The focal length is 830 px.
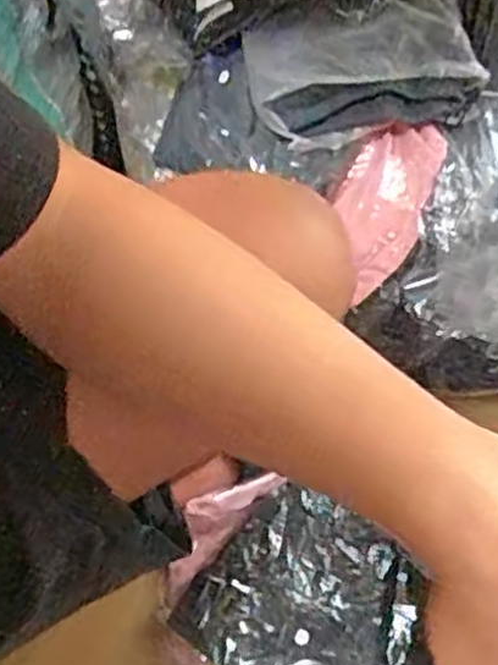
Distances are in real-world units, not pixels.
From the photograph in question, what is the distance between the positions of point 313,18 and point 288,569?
0.499 metres

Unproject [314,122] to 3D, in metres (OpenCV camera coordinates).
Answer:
(0.059, -0.191, 0.757)

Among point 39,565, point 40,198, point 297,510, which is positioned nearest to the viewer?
point 40,198

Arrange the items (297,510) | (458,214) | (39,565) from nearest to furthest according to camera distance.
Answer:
(39,565), (458,214), (297,510)

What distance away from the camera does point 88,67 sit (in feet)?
2.501

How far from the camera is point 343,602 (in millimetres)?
769

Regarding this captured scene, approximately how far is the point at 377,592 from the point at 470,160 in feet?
1.310

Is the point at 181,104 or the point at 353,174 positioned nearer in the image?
the point at 353,174

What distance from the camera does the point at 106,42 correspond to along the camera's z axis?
759 mm

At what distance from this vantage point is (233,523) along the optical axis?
78.6 cm

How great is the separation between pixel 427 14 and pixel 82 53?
1.026ft

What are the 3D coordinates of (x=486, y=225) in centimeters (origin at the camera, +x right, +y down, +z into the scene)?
(20.2, -9.1, 71.5)

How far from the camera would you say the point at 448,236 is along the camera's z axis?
0.736 metres

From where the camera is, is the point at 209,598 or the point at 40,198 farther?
the point at 209,598

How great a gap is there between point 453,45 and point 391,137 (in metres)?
0.096

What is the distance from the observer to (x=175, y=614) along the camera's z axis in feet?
2.457

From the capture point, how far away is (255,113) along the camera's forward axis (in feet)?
2.485

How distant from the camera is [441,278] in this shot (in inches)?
30.58

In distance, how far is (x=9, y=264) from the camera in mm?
352

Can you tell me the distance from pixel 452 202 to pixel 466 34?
0.155 meters

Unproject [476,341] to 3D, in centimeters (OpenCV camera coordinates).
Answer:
(21.9, 0.9, 80.7)

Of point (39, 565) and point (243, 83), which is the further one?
point (243, 83)

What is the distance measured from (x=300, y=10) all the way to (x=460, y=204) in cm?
22.3
